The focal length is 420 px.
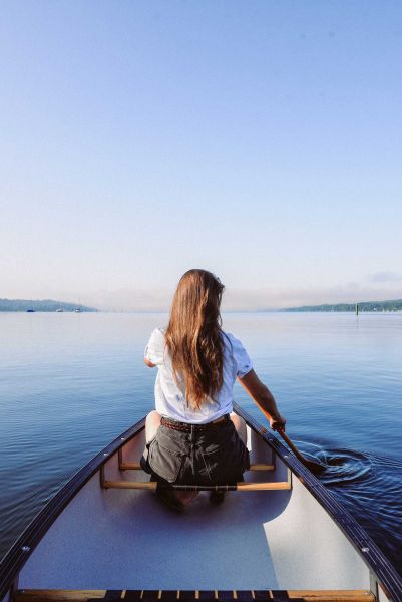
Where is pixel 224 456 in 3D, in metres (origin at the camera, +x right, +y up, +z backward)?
(0.20, -1.31, -3.56)

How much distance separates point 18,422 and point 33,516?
559 cm

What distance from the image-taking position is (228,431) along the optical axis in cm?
357

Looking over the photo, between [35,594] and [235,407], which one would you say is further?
[235,407]

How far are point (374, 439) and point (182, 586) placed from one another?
7.11 m

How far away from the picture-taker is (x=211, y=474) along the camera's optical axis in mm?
3566

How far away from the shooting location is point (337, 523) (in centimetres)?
288

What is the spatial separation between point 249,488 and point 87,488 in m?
1.42

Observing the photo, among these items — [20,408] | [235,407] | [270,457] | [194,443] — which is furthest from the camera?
[20,408]

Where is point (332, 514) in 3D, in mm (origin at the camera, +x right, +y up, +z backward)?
(931, -1510, -2988)

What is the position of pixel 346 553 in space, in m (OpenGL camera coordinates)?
(0.99, -1.72, -2.88)

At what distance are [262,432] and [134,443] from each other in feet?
5.43

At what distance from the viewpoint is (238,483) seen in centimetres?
376

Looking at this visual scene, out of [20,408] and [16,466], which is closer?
[16,466]

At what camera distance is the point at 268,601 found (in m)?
2.30

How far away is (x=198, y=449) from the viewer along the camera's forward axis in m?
3.48

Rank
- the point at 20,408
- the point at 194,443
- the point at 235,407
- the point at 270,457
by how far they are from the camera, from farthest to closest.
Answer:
the point at 20,408 > the point at 235,407 > the point at 270,457 > the point at 194,443

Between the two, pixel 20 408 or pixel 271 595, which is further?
pixel 20 408

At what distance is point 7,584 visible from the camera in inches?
86.0

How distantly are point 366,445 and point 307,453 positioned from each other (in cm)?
138

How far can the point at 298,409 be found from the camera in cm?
1225

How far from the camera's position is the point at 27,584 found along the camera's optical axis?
2703mm

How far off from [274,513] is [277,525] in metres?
0.14
